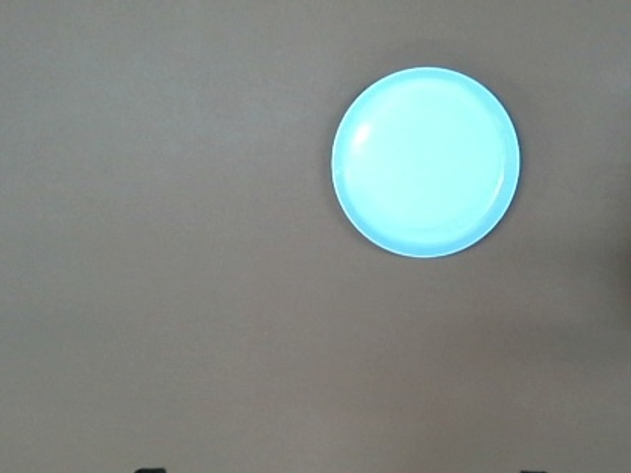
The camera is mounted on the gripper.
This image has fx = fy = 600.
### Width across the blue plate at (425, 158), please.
I'd put it at 185 mm.

